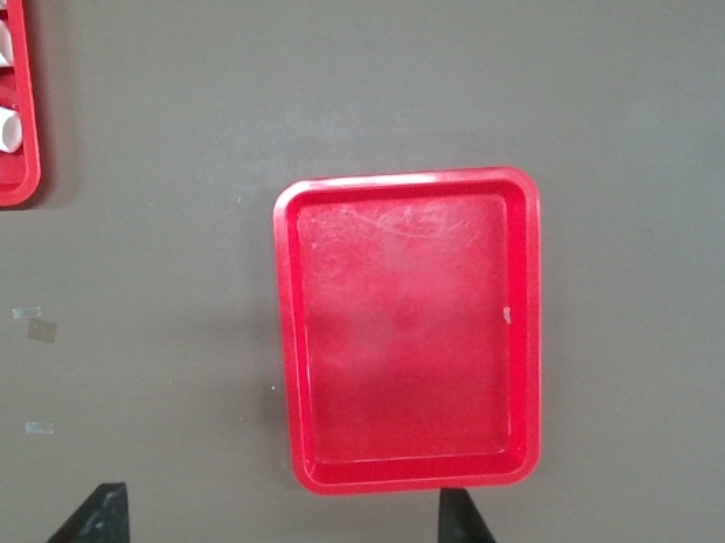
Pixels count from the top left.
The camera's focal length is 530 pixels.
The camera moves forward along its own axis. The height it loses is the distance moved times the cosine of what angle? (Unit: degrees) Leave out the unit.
6

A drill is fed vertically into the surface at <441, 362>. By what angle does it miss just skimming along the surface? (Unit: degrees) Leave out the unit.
90

